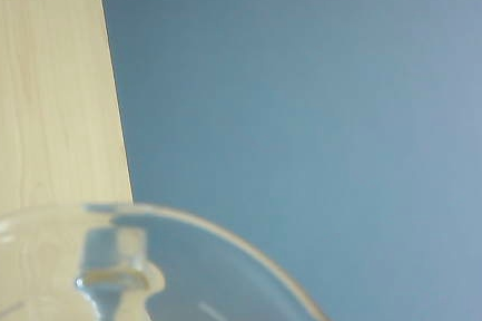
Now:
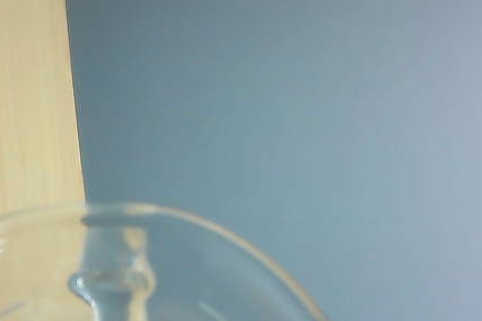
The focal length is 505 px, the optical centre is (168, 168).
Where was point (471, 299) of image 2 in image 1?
out of view
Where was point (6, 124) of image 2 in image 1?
[47, 106]
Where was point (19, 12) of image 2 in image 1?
out of view
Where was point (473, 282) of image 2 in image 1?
out of view
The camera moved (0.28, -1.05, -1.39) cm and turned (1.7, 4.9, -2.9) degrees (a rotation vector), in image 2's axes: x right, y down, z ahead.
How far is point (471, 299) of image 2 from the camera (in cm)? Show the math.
Match in image 1: out of view, so can't triangulate
Depth by eye ≈ 73.5 cm
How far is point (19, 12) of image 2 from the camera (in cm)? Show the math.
Match in image 1: out of view, so can't triangulate
Depth by eye ≈ 60.4 cm
